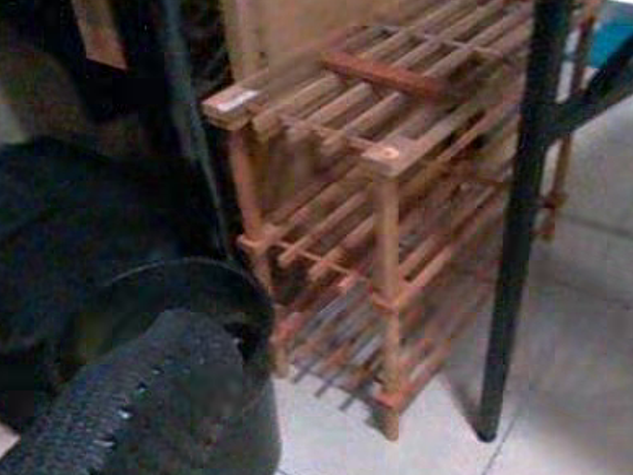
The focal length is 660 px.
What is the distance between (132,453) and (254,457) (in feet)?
2.497

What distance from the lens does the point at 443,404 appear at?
2.959 feet

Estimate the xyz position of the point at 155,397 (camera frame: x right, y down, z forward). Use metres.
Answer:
(-0.018, 0.019, 0.078)

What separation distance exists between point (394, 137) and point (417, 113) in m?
0.061

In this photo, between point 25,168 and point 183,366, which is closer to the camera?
point 183,366

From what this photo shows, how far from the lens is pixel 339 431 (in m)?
0.883

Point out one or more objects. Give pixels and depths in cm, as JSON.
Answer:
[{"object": "wooden slatted rack", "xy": [381, 140], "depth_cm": 68.7}, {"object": "black table leg", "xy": [519, 173], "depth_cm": 62.4}]

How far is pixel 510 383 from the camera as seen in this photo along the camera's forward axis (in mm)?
921

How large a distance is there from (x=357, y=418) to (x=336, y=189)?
0.326m

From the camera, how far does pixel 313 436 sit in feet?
2.896

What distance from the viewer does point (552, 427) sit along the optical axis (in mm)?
860

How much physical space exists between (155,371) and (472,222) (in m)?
0.791

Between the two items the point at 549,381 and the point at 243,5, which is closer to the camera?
the point at 243,5

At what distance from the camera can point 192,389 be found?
8.9 cm

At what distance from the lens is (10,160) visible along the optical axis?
3.601 ft

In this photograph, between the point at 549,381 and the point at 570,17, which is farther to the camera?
the point at 549,381

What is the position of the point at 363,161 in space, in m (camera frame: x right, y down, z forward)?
(0.045, -0.071, 0.628)

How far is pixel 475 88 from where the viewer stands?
727 millimetres
